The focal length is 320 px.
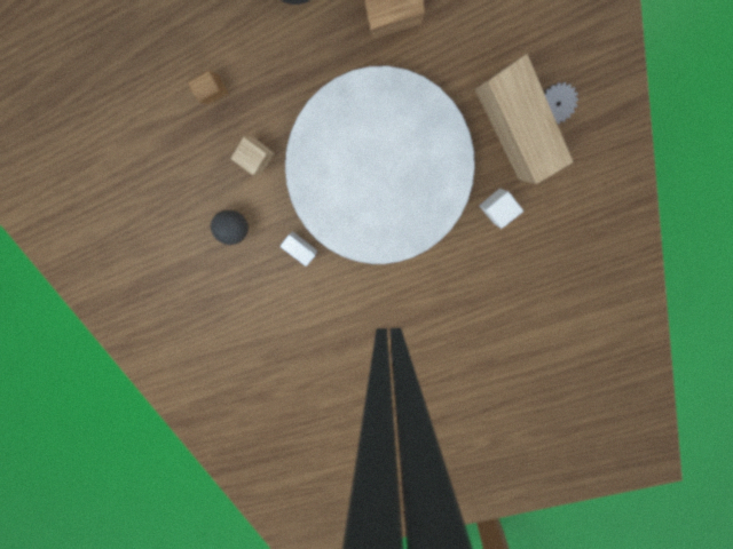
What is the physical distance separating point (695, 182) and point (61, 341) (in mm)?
2316

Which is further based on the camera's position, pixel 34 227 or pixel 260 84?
pixel 34 227

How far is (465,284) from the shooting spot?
17.29 inches

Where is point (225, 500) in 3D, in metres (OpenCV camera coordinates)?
(-0.717, 1.147, 1.624)

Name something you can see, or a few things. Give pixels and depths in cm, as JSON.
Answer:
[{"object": "plate", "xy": [379, 165], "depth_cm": 38.2}, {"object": "ball", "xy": [229, 227], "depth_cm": 38.0}, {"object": "gear", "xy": [562, 101], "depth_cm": 34.5}, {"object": "cube", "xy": [501, 208], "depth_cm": 36.9}, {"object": "block", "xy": [299, 248], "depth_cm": 41.0}]

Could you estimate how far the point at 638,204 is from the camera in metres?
0.39

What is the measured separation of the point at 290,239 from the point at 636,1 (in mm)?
438

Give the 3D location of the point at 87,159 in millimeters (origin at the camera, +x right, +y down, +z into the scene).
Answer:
(-347, -143, 398)

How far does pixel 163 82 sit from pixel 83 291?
32.2cm

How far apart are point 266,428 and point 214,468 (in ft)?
0.50

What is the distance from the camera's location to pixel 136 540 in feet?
5.87

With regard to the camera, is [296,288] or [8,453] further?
[8,453]

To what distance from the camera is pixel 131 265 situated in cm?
45.1

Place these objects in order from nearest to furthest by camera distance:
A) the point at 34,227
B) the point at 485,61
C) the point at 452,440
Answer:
1. the point at 485,61
2. the point at 34,227
3. the point at 452,440

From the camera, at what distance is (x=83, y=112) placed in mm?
378

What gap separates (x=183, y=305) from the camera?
47.1cm

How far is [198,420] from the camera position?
556 millimetres

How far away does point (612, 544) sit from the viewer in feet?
5.33
